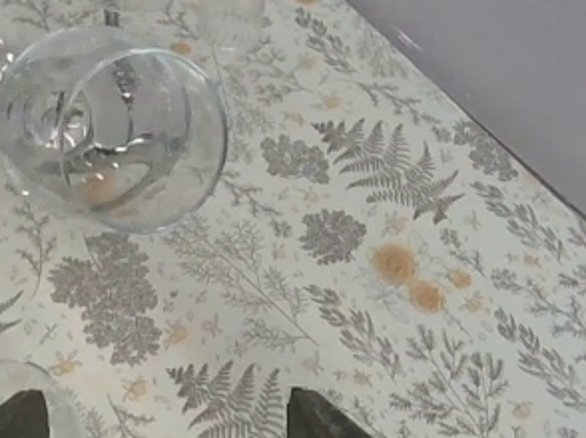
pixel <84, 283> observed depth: 64.8 cm
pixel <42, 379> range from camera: 58.9 cm
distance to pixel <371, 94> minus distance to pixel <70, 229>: 14.9 cm
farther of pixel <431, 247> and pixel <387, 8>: Pixel <387, 8>
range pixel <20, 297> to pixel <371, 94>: 40.7 cm
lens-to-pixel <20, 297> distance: 63.1 cm
